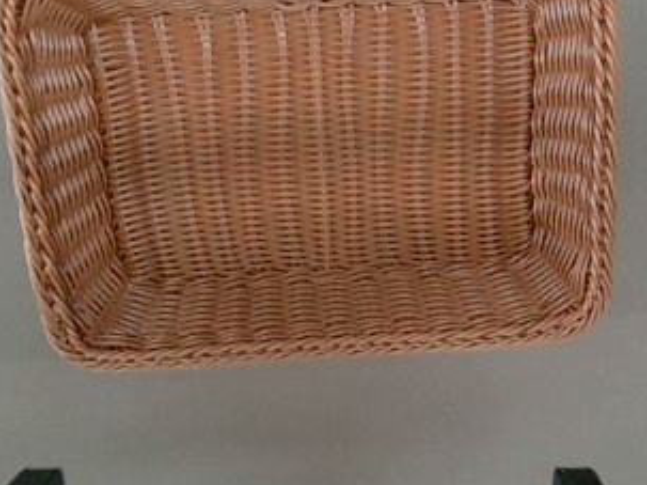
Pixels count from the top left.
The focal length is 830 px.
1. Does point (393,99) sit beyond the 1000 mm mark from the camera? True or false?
False
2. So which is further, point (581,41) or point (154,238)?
Point (154,238)
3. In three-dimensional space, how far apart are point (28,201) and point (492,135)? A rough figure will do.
About 282 mm
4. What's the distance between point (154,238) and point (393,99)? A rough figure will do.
About 178 mm
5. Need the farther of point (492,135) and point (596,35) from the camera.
Point (492,135)
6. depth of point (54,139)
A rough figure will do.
About 485 mm
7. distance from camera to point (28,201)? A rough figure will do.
About 474 mm
